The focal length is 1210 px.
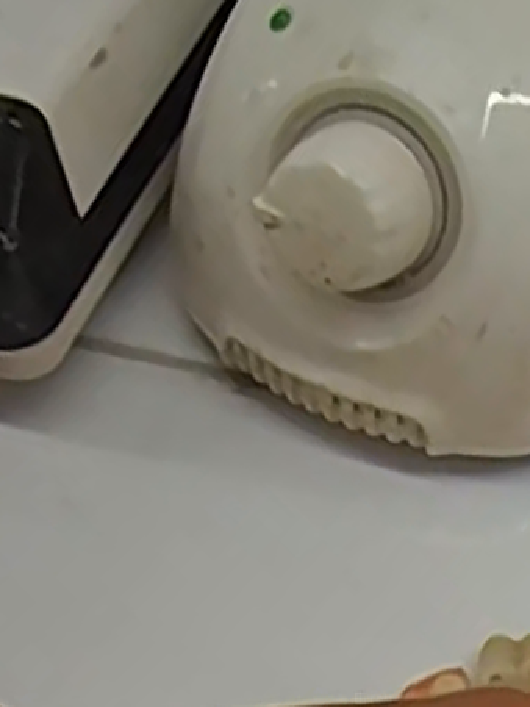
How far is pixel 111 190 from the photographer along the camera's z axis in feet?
0.830

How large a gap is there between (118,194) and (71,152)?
0.073 ft

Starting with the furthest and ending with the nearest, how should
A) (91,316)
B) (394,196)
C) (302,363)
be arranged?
(91,316), (302,363), (394,196)

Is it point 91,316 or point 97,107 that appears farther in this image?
point 91,316

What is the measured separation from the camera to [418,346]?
0.224 metres

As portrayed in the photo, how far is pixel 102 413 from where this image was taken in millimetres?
262

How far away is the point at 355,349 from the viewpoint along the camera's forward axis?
229 millimetres

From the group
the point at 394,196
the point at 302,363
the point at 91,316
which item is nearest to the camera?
the point at 394,196

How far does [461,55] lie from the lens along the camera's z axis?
0.701 feet

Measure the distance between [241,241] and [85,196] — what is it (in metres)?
0.032

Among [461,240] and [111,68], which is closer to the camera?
[461,240]

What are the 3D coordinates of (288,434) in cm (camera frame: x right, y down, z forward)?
(0.5, 1.7, 25.6)

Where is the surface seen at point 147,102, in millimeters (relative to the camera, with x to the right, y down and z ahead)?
(-24, -51, 259)

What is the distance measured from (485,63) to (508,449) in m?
0.074

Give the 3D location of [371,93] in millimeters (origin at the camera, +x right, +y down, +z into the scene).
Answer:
(19, -45, 214)

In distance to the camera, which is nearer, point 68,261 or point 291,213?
point 291,213

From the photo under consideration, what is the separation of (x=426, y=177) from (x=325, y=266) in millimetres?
23

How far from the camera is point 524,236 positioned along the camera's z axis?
0.693 ft

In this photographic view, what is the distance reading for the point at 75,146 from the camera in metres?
0.237

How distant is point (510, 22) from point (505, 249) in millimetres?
39

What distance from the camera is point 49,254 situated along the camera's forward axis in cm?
23.6

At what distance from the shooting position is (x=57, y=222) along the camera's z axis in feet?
0.777
